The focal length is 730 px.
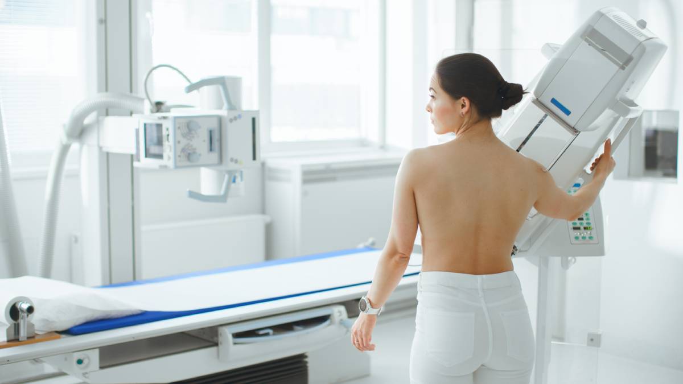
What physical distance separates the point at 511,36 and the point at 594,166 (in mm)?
2225

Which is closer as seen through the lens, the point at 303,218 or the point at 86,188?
the point at 86,188

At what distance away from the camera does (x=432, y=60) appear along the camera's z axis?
16.1ft

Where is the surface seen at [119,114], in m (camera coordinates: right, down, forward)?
(-0.92, -0.32, 3.02)

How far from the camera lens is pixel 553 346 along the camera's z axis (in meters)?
2.70

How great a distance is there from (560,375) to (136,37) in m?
2.13

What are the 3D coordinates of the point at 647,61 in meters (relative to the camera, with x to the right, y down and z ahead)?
(0.87, -0.37, 2.07)

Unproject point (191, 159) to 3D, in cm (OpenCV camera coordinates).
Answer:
(-52, -11, 254)

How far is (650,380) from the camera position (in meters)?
3.45

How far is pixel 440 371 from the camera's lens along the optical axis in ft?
5.56

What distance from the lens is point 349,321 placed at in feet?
9.86

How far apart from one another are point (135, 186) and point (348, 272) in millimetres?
992

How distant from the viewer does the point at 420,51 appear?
5020mm

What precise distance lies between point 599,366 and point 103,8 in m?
2.54

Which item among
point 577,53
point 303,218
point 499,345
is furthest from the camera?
point 303,218

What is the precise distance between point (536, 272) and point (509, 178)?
99 cm

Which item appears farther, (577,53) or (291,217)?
(291,217)

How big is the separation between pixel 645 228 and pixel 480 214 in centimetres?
237

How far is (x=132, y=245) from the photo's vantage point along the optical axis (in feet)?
10.1

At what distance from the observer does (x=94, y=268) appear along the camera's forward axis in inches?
120

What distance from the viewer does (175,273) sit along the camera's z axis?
4.13 m

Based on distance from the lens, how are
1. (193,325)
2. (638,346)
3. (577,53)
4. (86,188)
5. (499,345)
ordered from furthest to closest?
(638,346) → (86,188) → (193,325) → (577,53) → (499,345)
